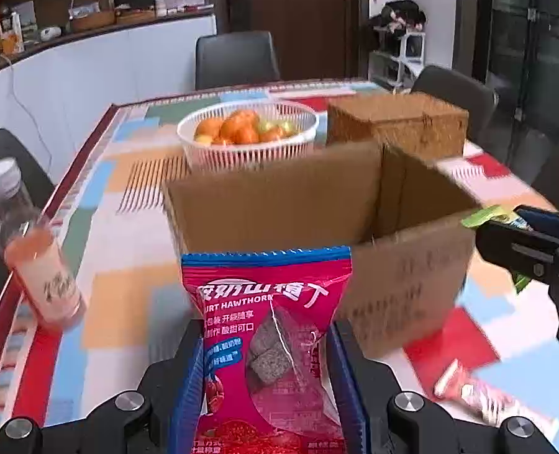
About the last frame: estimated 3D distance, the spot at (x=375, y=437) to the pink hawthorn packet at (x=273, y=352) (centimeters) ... 4.7
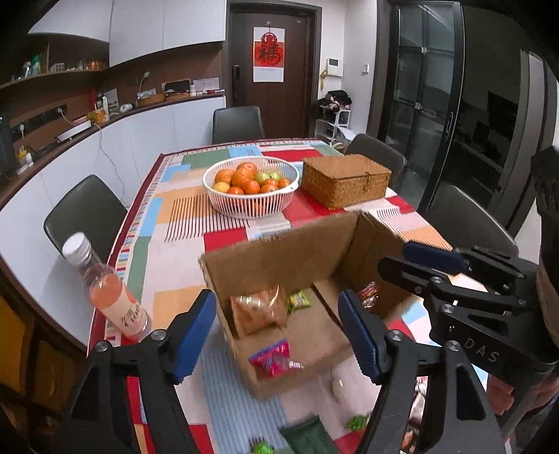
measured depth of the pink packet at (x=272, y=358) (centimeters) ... 25.5
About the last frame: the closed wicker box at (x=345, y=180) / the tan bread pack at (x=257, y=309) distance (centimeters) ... 39.4
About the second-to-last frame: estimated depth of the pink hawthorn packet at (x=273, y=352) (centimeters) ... 10.7
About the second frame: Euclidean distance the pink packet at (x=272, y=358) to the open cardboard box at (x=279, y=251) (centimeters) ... 14.4
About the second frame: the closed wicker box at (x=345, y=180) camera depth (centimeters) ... 51.6
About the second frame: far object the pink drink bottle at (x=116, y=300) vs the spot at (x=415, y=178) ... spot at (x=415, y=178)
